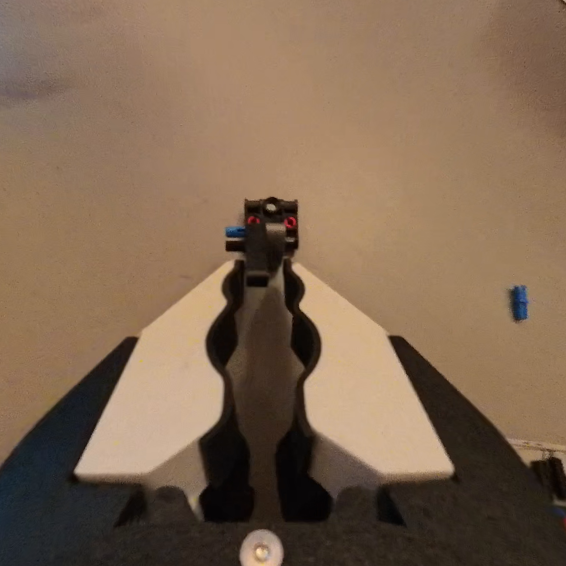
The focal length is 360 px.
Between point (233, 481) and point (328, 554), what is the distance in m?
0.104

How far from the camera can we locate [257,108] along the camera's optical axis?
189mm

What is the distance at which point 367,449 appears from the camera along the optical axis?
66 mm

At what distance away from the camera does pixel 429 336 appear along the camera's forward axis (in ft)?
0.545

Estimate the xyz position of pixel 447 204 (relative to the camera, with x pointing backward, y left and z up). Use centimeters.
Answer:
(-18.6, -8.1, 3.7)

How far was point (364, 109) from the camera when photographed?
0.642ft

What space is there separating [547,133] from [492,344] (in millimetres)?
121

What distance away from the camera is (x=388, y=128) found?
7.64 inches

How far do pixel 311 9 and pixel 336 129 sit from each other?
0.248 ft

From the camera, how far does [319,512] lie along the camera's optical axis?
14.0cm

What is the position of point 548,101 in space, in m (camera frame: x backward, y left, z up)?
(-0.209, -0.143, 0.097)

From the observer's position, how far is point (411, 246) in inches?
6.98

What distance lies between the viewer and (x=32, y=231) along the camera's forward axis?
0.158m

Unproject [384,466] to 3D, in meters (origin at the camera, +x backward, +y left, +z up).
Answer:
(-0.063, -0.018, -0.033)

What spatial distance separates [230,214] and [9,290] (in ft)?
0.330

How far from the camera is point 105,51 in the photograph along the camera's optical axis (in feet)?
0.617
